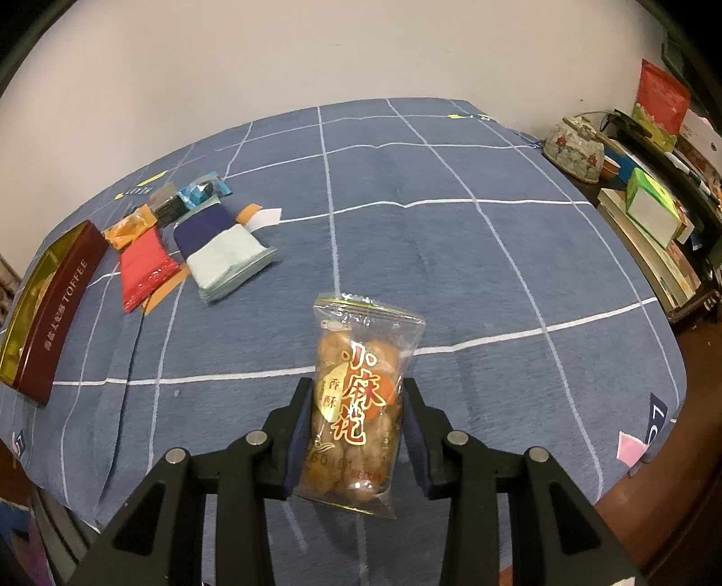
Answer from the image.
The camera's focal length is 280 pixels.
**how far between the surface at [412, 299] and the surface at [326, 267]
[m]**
0.061 m or so.

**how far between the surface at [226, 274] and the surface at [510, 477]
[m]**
0.187 m or so.

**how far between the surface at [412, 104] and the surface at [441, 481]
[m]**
0.528 m or so.

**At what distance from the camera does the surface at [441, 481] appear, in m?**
Estimated at 0.064 m.

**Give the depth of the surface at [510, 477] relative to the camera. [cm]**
Looks like 6.2 cm.

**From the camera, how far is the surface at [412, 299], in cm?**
Close to 16.2 cm.

